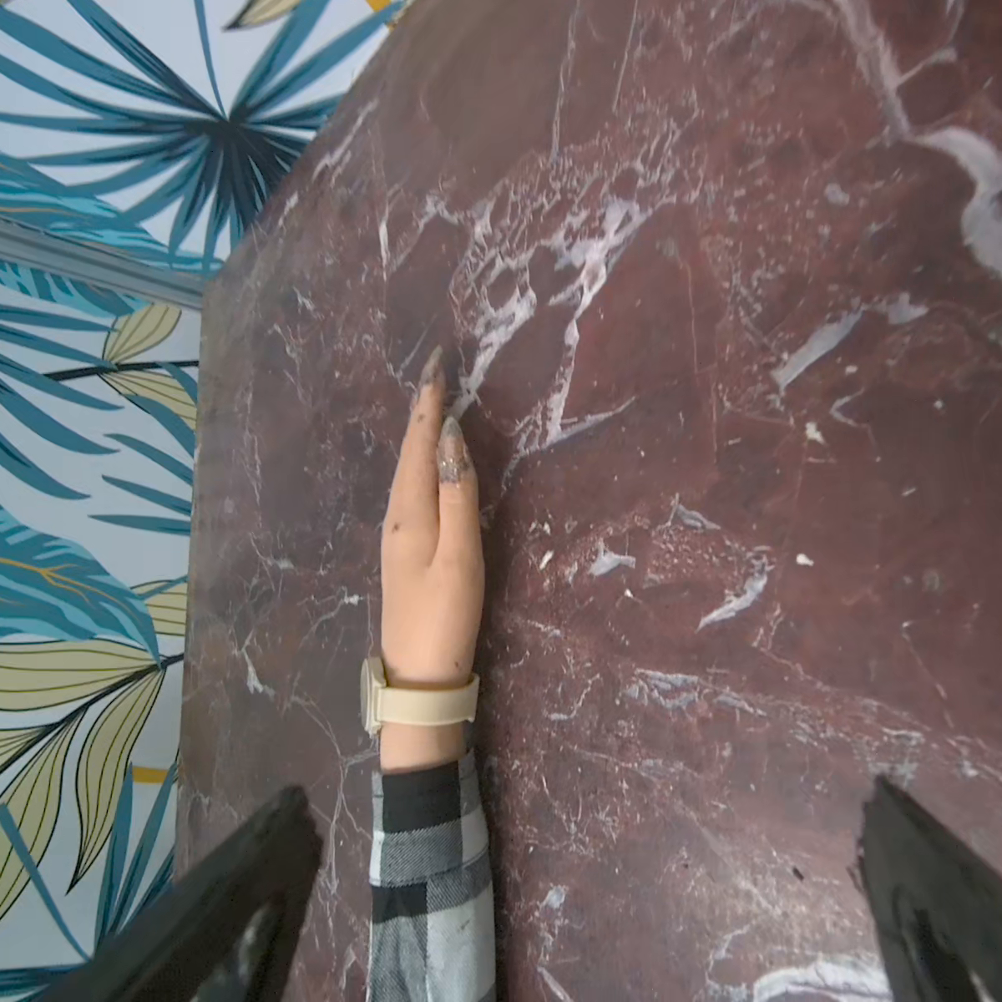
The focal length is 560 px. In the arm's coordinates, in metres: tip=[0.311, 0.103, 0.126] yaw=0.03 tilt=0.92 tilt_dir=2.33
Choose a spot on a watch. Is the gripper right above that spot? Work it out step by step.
Watch: pixel (433, 707)
Spot straight below the gripper: (827, 714)
Error right in the picture ≈ -0.167 m
Error up in the picture ≈ -0.014 m
Picture right, in the arm's axes = (cos(yaw), sin(yaw)) = (cos(0.03), sin(0.03)) = (1.000, 0.030)
Picture up, in the arm's axes = (-sin(yaw), cos(yaw)) = (-0.030, 1.000)
Move = error right × picture right + error up × picture up = -0.167 × (1.000, 0.030) + (-0.014) × (-0.030, 1.000) = (-0.167, -0.019) m
New position = tip + move = (0.311, 0.103) + (-0.167, -0.019) = (0.144, 0.084) m
Length of the move = √((-0.167)² + (-0.019)²) = 0.168 m
Lined up (within 0.02 m)? 0.168 ≥ 0.02, so no
